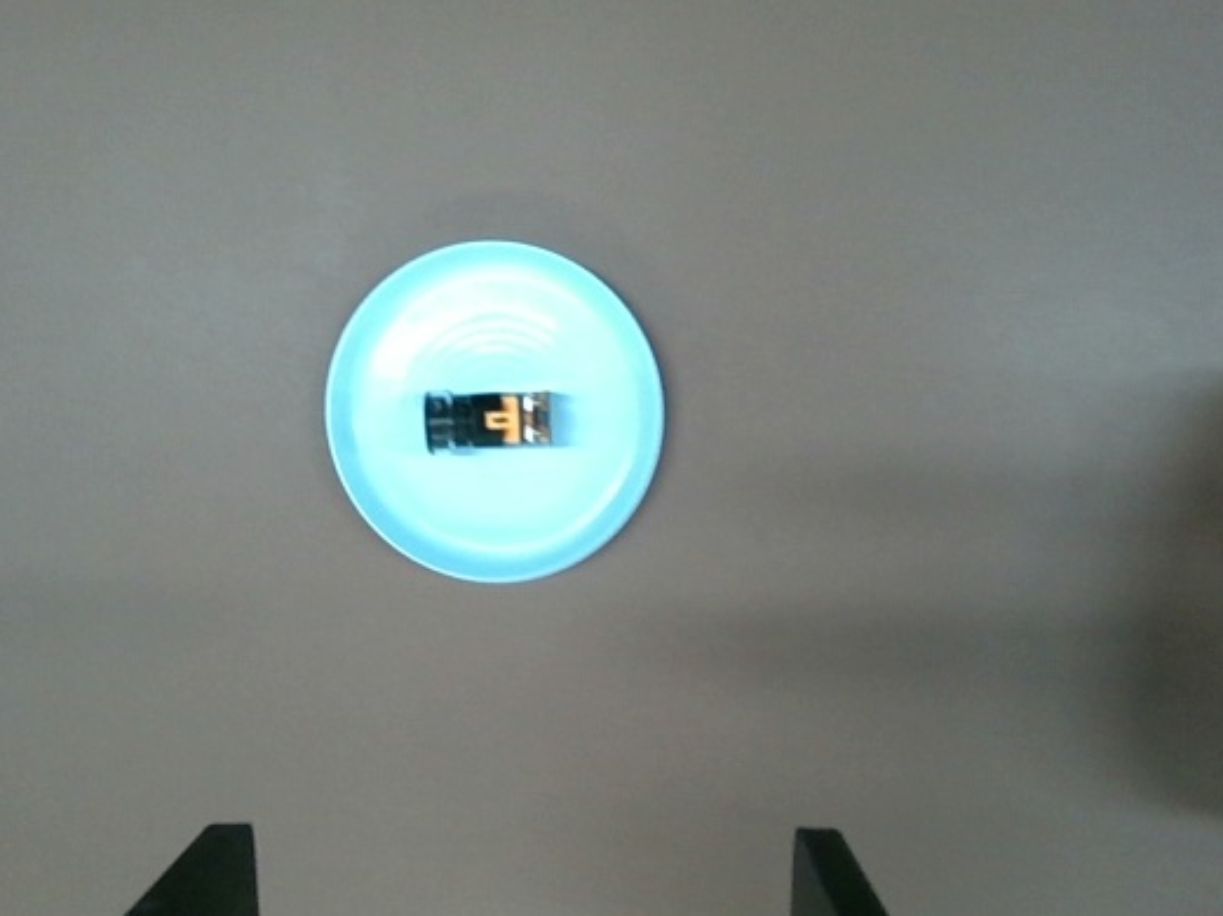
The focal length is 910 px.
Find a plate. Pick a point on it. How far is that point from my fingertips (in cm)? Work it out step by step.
Where the fingertips would meet: at (525, 878), depth ≈ 16.4 cm
Plate: at (383, 489), depth ≈ 51.9 cm
Forward = object depth - fingertip depth = 51.9 - 16.4 = 35.5 cm
Right of the fingertips ≈ -10.3 cm
Down from the fingertips ≈ -8.7 cm
Total distance = √(forward² + right² + down²) = √(35.5² + (-10.3)² + (-8.7)²) = 38.0 cm
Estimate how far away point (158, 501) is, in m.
0.536
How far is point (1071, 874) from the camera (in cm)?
53.7
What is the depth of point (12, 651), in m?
0.557
